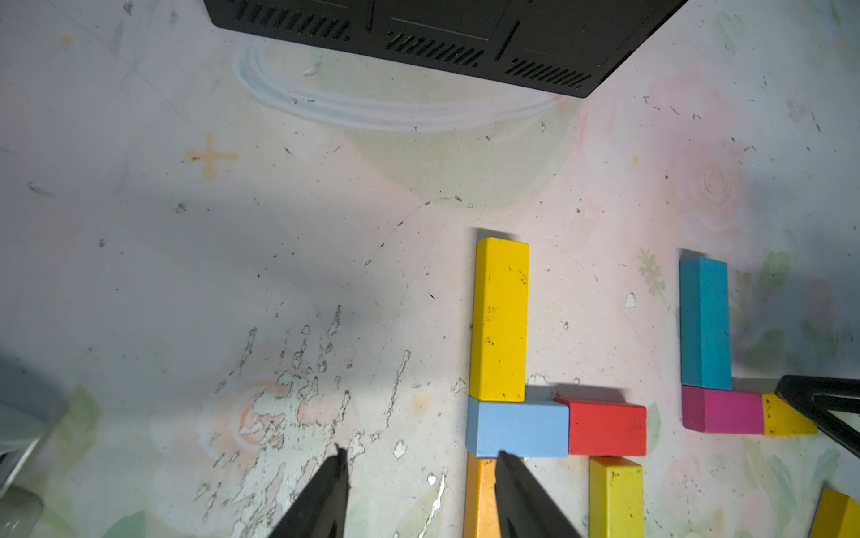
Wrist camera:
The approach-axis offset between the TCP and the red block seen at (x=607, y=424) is 6.9 cm.
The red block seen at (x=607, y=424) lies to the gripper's right.
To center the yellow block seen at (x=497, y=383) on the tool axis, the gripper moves 4.3 cm right and 4.0 cm down.
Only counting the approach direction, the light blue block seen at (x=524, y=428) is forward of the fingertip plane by 5.7 cm.
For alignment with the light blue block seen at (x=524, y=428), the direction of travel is right.
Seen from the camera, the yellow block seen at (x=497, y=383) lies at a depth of 17.4 cm.
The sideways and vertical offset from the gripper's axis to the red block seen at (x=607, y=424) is 11.6 cm right and 7.3 cm down.
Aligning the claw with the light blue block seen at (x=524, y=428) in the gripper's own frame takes 5.9 cm right and 6.2 cm down.
